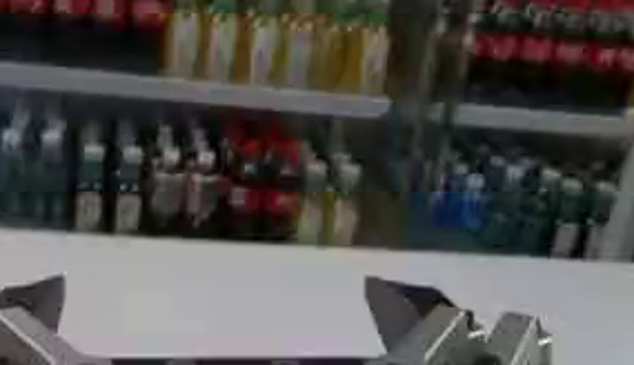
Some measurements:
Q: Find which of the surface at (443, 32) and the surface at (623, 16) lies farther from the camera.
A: The surface at (623, 16).
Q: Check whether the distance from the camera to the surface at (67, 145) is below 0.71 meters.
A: No.
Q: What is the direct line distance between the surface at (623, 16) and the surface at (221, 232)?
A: 0.89 meters.
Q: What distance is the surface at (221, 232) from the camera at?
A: 1.45 meters.
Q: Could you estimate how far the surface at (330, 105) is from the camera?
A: 1.39 meters.
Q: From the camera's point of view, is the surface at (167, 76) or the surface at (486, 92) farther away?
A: The surface at (486, 92).
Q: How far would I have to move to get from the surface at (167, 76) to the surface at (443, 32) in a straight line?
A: 0.49 meters.
